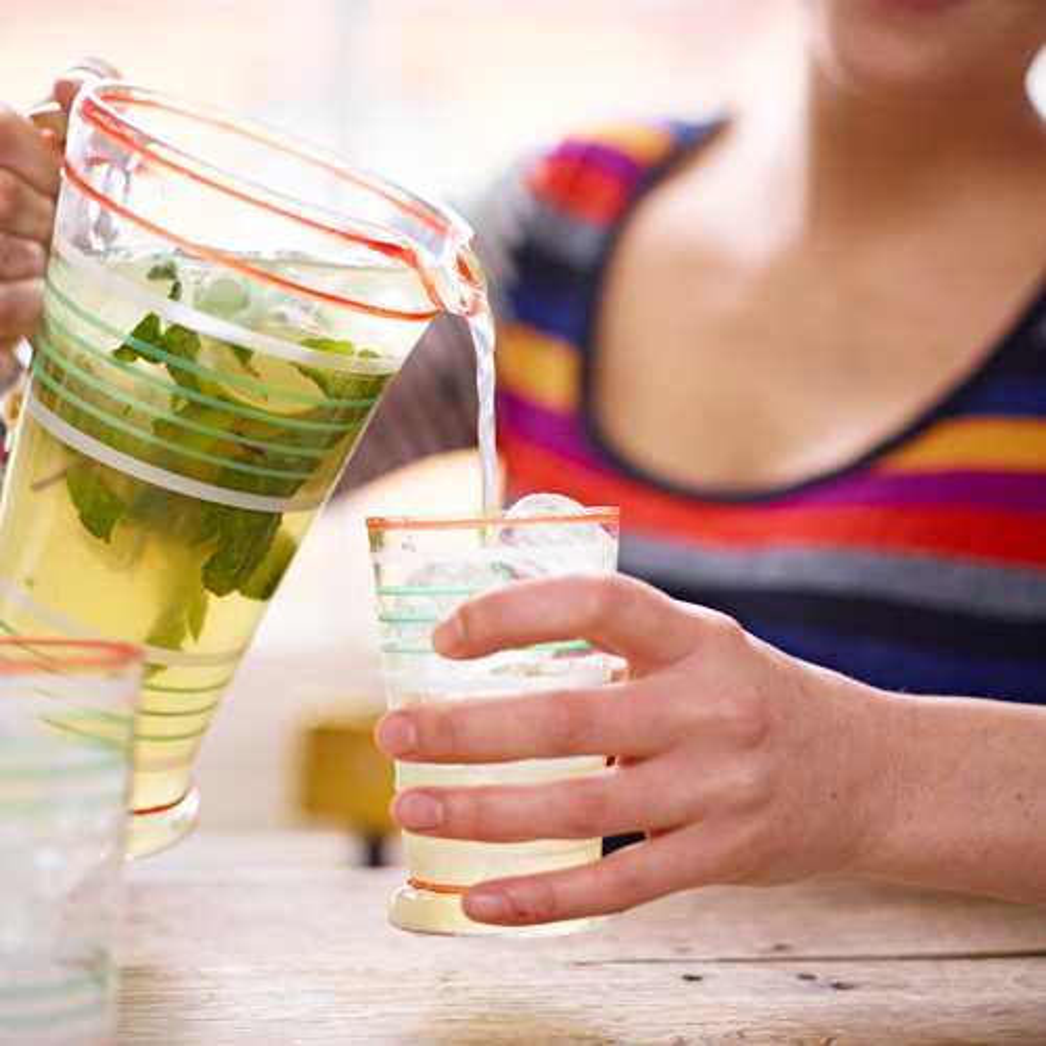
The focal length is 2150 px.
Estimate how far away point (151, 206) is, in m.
0.662
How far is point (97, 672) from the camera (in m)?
0.537
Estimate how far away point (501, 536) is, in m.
0.640
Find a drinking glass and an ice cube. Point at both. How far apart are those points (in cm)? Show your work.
Drinking glass: at (425, 674), depth ≈ 65.2 cm
Ice cube: at (551, 540), depth ≈ 64.7 cm
Offset in the image plane ≈ 5.6 cm
Depth offset = 65.2 - 64.7 = 0.5 cm
Total distance = sqrt(offset in the image plane^2 + depth offset^2) = sqrt(5.6^2 + 0.5^2) = 5.6 cm
